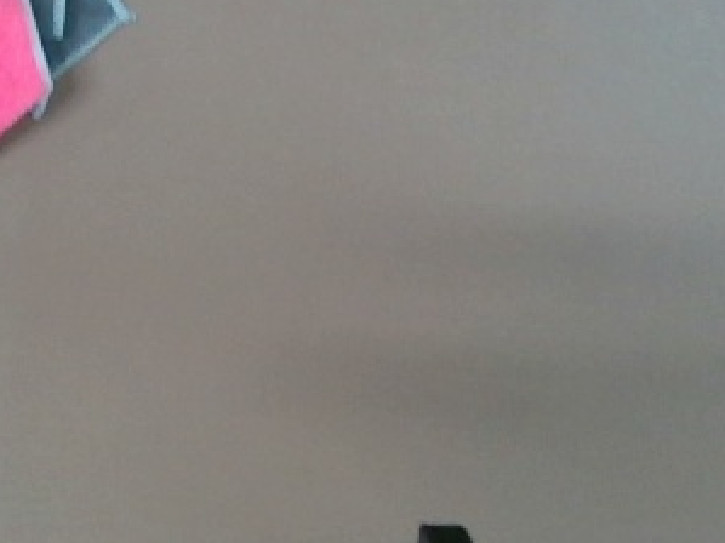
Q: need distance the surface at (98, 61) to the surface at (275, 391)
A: 22.5 cm.
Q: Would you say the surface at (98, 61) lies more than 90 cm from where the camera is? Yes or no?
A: No.
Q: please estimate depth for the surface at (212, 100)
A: 52.9 cm.
